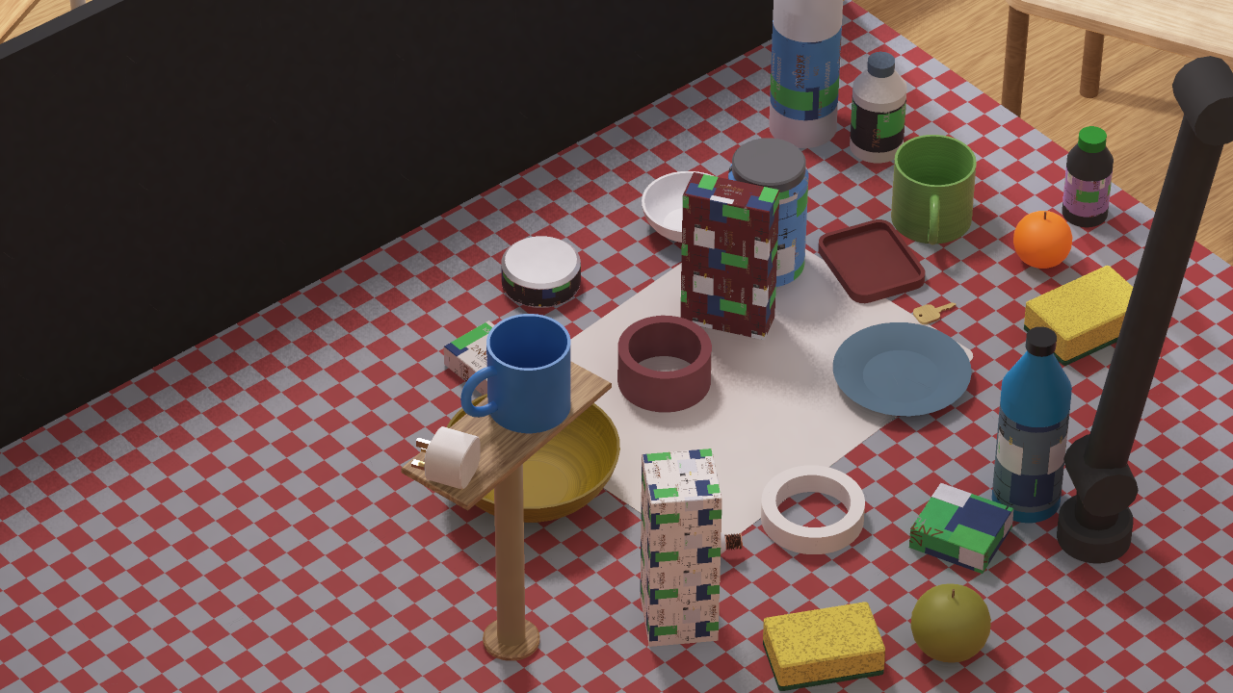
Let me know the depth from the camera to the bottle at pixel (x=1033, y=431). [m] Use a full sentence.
Judging by eye, the bottle at pixel (x=1033, y=431) is 4.26 m from the camera.
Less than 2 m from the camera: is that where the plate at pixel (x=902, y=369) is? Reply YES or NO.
NO
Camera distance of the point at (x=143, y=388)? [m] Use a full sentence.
The distance from the camera to the point at (x=143, y=388) is 4.49 m.
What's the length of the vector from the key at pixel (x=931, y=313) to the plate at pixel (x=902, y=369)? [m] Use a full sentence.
The distance from the key at pixel (x=931, y=313) to the plate at pixel (x=902, y=369) is 0.10 m.
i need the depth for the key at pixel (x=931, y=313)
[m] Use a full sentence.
In this image, the depth of the key at pixel (x=931, y=313) is roughly 4.58 m.
